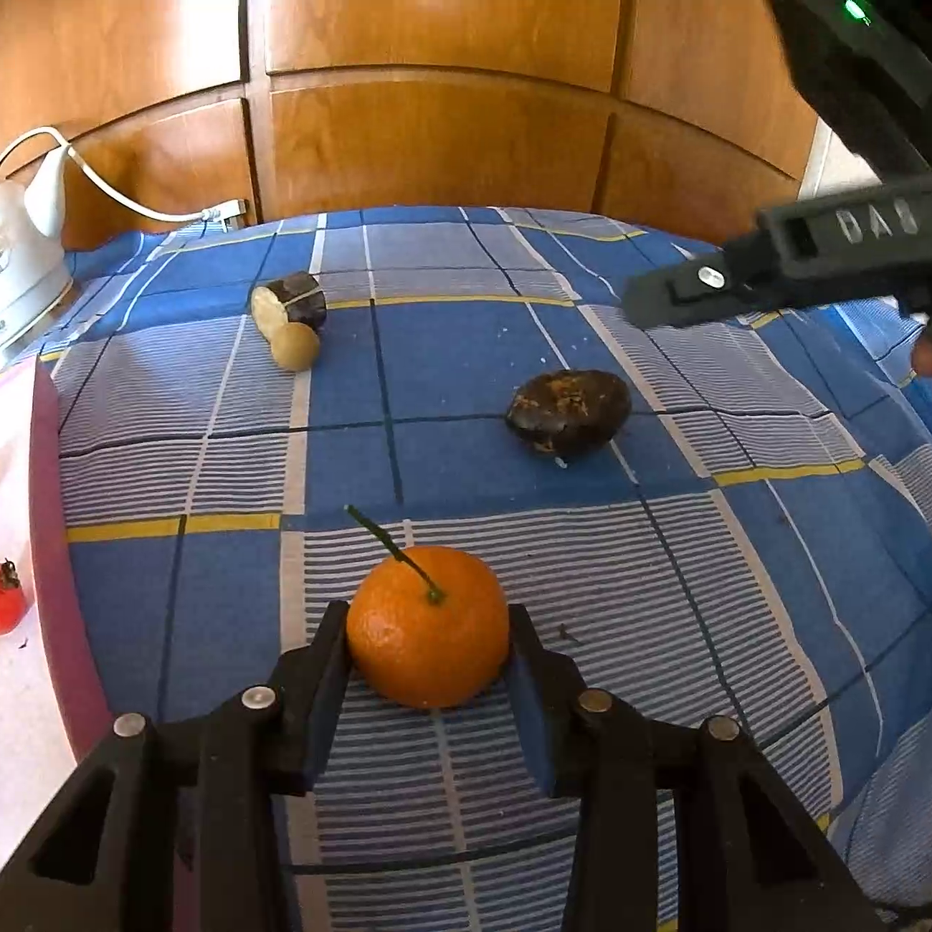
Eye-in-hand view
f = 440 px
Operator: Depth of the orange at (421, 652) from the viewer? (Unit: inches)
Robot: ~3.7 in.
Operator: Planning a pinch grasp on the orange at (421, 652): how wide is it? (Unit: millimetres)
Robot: ~38 mm.
